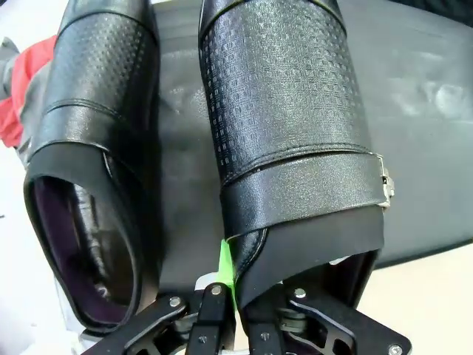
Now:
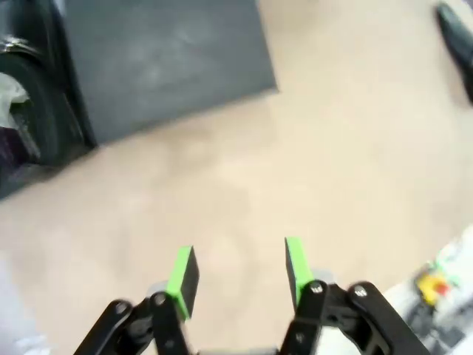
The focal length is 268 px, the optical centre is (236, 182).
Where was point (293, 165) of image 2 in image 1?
[447, 292]
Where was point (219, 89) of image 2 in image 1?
[447, 234]
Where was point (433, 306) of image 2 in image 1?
out of view
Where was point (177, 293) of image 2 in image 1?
on the gripper
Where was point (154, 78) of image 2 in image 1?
[410, 213]
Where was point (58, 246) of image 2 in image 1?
hidden
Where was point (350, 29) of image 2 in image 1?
out of view
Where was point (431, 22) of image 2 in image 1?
out of view
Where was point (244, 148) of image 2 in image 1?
[423, 274]
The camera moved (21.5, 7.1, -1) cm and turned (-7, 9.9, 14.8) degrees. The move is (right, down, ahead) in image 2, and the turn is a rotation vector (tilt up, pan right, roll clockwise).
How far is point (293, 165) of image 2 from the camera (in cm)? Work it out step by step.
Same point in image 1: (447, 292)
Lens distortion: too large to triangulate
Estimated depth ≈ 37.0 cm
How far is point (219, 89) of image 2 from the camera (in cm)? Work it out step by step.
Same point in image 1: (447, 234)
Lens distortion: too large to triangulate
Estimated depth ≈ 28.0 cm
